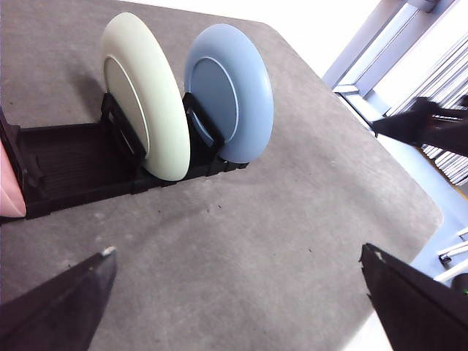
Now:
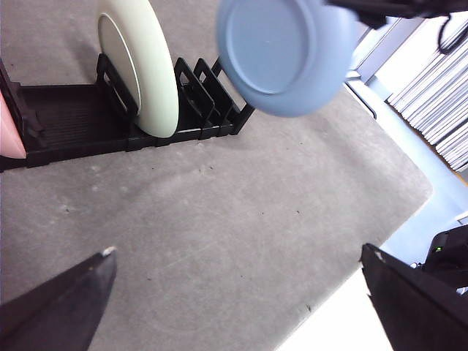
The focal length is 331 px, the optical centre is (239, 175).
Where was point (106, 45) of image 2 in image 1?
[112, 86]
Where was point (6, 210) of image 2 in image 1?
[4, 270]
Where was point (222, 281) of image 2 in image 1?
[235, 337]
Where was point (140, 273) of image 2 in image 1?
[147, 334]
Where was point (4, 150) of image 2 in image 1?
[3, 208]
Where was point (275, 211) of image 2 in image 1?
[286, 252]
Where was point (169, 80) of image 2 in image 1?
[180, 128]
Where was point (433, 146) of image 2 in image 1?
[433, 160]
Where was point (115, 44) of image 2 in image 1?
[121, 87]
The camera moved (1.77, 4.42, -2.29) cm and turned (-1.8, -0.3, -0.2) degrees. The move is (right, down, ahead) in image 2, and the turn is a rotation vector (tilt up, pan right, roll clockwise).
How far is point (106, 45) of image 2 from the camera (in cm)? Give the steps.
In image 1: (112, 86)
Lens distortion: small
With the camera's turn undone = (112, 86) rotated by (1.8, 0.3, 0.2) degrees = (113, 74)
Shift in y = 74 - 45 = 29 px
Pixels from centre = 74 - 175 = -101 px
Depth = (focal length * move down - pixels from centre * move ahead) / shift = (331 * 4.42 - (-101) * (-2.29)) / 29 = (1463.02 - 231.29) / 29 = 1231.73 / 29 = 42.5 cm
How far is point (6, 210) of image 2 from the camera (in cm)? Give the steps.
In image 1: (4, 270)
Lens distortion: small
With the camera's turn undone = (4, 270) rotated by (1.8, 0.3, 0.2) degrees = (8, 258)
Shift in y = 258 - 210 = 48 px
Pixels from centre = 258 - 175 = 83 px
Depth = (focal length * move down - pixels from centre * move ahead) / shift = (331 * 4.42 - 83 * (-2.29)) / 48 = (1463.02 - (-190.07)) / 48 = 1653.09 / 48 = 34.4 cm
